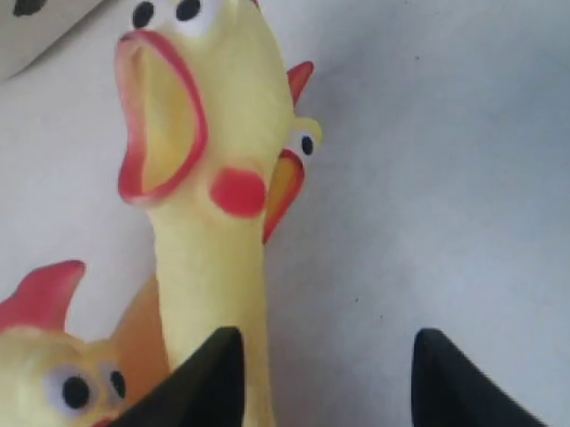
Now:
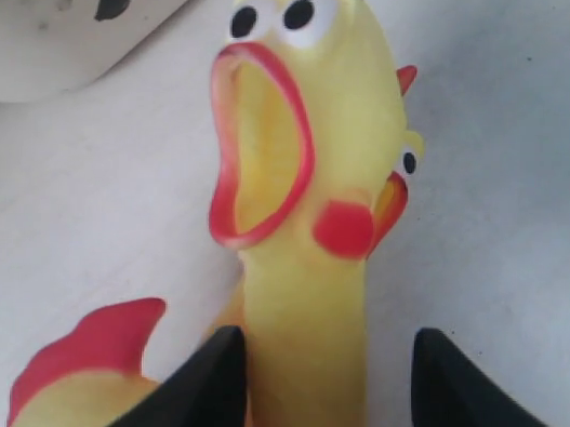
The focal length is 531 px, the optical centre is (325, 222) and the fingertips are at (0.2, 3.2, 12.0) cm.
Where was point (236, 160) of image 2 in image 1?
[142, 133]
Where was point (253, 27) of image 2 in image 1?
[151, 18]
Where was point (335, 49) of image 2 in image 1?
[223, 38]
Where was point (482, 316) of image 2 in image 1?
[383, 283]
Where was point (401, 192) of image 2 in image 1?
[299, 170]
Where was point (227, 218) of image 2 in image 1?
[135, 182]
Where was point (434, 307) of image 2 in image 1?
[340, 278]
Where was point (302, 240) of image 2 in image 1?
[201, 201]
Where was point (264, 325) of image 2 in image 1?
[172, 276]
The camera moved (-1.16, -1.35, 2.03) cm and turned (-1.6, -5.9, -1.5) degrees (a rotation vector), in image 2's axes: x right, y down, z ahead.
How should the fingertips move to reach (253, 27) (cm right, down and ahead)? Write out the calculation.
Match in image 1: (151, 18)
Lens distortion: small
Corrected for the turn = (151, 18) rotated by (1.6, 5.9, 1.5) degrees = (214, 3)
Parallax in x = 214 - 253 = -39 px
Pixels from centre = 214 - 325 = -111 px
Depth = (focal length * move right - pixels from centre * move ahead) / parallax = (531 * (-1.16) - (-111) * 2.03) / (-39) = (-615.96 - (-225.33)) / (-39) = -390.63 / (-39) = 10.0 cm
Right of the camera = (x - centre x) * depth / focal length = (253 - 325) * 10.0 / 531 = -1.4 cm
Down from the camera = (y - centre y) * depth / focal length = (27 - 222) * 10.0 / 531 = -3.7 cm
From the fingertips = (right, down, depth) - fingertips = (-1.4, -3.7, 10.0) - (0.2, 3.2, 12.0) = (-1.6, -6.9, -2.0) cm
Between the fingers? no
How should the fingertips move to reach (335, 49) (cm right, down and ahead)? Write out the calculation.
Match in image 1: (223, 38)
Lens distortion: small
Corrected for the turn = (223, 38) rotated by (1.6, 5.9, 1.5) degrees = (283, 22)
Parallax in x = 283 - 335 = -52 px
Pixels from centre = 283 - 325 = -42 px
Depth = (focal length * move right - pixels from centre * move ahead) / parallax = (531 * (-1.16) - (-42) * 2.03) / (-52) = (-615.96 - (-85.26)) / (-52) = -530.7 / (-52) = 10.2 cm
Right of the camera = (x - centre x) * depth / focal length = (335 - 325) * 10.2 / 531 = 0.2 cm
Down from the camera = (y - centre y) * depth / focal length = (49 - 222) * 10.2 / 531 = -3.3 cm
From the fingertips = (right, down, depth) - fingertips = (0.2, -3.3, 10.2) - (0.2, 3.2, 12.0) = (0.0, -6.5, -1.8) cm
Between the fingers? no
